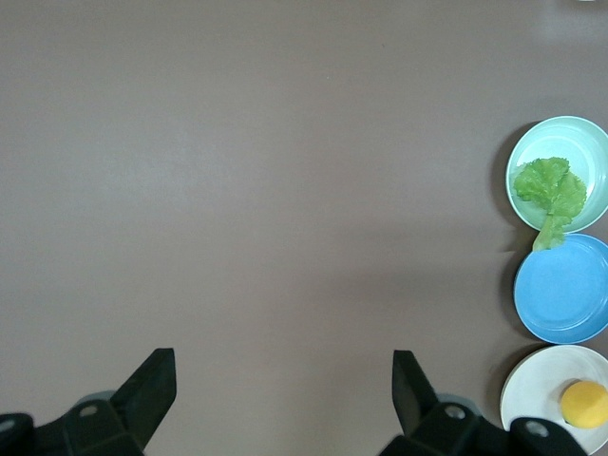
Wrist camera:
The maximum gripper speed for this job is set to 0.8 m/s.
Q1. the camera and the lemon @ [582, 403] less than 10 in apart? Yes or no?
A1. No.

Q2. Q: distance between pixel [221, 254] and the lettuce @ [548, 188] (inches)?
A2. Best guess: 22.4 in.

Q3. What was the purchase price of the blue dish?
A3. The price of the blue dish cannot be determined from the photo.

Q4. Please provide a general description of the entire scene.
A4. Three round dishes are arranged in a column along the right side of a plain greyish-brown surface. The top one holds a leafy green item, the middle one is blue and empty, and the bottom one is white with a yellow item on it. Black gripper parts are visible along the lower edge of the image.

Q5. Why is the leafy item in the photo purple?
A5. The leafy item is not purple; it is green.

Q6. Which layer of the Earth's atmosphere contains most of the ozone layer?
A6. The stratosphere

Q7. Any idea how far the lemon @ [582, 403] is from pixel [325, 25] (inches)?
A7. I get 30.8 in.

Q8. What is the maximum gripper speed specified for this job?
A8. 0.8 m/s

